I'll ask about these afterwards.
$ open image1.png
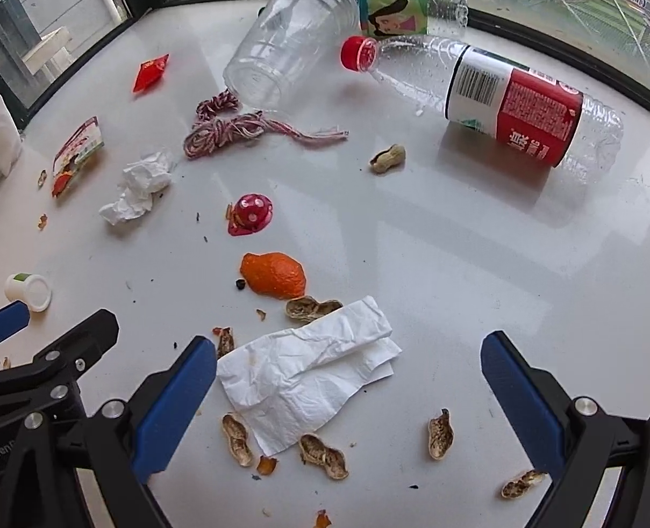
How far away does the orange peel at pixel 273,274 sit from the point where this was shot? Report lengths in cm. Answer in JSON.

{"answer_cm": 19.0}

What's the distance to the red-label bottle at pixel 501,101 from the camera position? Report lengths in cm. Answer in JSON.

{"answer_cm": 16.9}

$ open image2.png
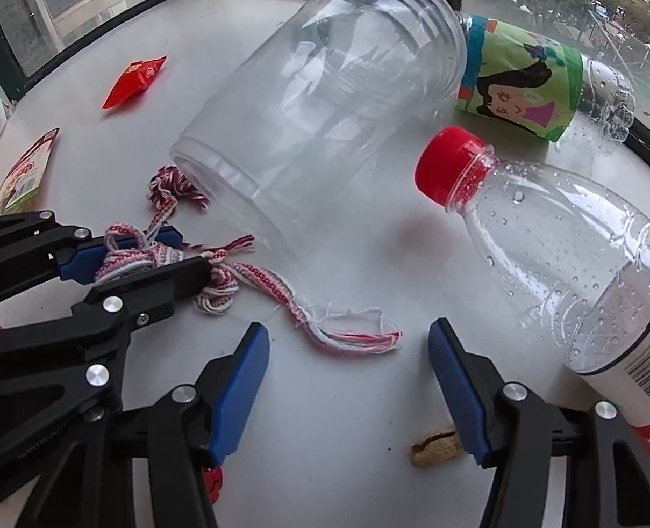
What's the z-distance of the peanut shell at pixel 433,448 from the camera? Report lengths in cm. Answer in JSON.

{"answer_cm": 9.7}

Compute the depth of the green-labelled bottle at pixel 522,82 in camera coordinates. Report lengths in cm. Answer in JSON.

{"answer_cm": 12.9}

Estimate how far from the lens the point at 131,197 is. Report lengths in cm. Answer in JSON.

{"answer_cm": 17.1}

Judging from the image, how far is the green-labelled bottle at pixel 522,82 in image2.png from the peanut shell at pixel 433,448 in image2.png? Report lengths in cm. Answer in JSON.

{"answer_cm": 17.5}

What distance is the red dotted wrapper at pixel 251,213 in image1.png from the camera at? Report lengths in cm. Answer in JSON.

{"answer_cm": 20.7}

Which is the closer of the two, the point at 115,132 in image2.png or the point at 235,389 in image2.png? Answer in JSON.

{"answer": "point at 235,389 in image2.png"}

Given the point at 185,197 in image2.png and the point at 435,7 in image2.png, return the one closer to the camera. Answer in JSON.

{"answer": "point at 435,7 in image2.png"}

